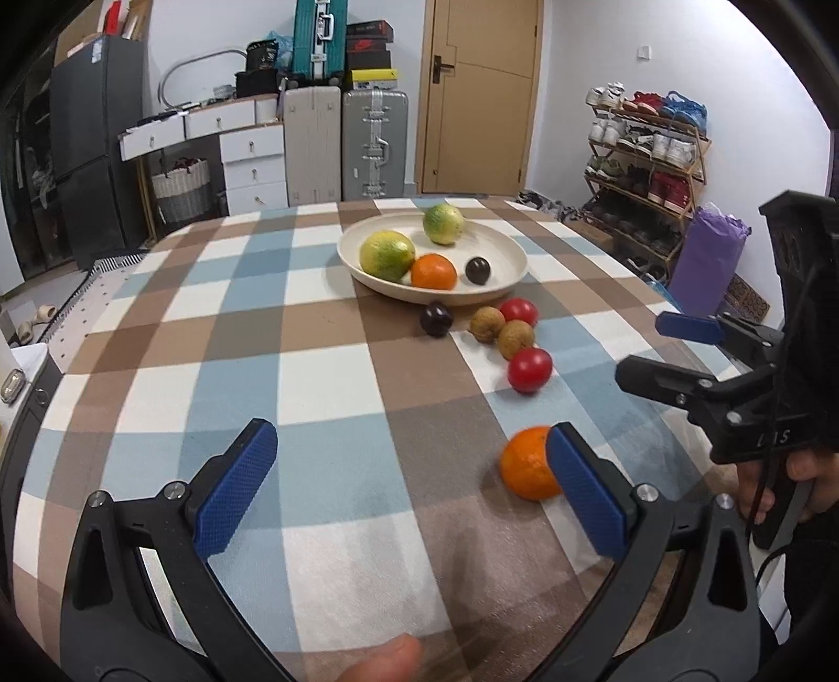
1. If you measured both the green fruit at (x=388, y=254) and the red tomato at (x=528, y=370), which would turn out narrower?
The red tomato
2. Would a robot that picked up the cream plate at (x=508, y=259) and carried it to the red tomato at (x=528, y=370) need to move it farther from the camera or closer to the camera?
Closer
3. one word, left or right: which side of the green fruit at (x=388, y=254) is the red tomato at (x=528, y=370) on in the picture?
Right
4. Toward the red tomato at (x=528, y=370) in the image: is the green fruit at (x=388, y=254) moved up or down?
Down
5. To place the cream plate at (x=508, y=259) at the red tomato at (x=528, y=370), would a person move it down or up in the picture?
Down
